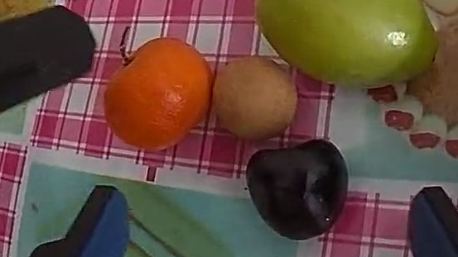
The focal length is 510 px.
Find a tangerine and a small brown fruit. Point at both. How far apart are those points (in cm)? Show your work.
Tangerine: pixel (158, 94), depth ≈ 15.0 cm
Small brown fruit: pixel (255, 97), depth ≈ 15.2 cm
Gap in the image plane ≈ 2.9 cm
Depth gap = 15.2 - 15.0 = 0.2 cm
Straight-line distance = sqrt(gap in the image plane^2 + depth gap^2) = sqrt(2.9^2 + 0.2^2) = 2.9 cm
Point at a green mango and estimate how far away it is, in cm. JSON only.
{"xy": [338, 16], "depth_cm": 13.9}
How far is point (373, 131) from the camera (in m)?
0.158
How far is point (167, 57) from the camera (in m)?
0.156
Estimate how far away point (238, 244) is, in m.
0.159
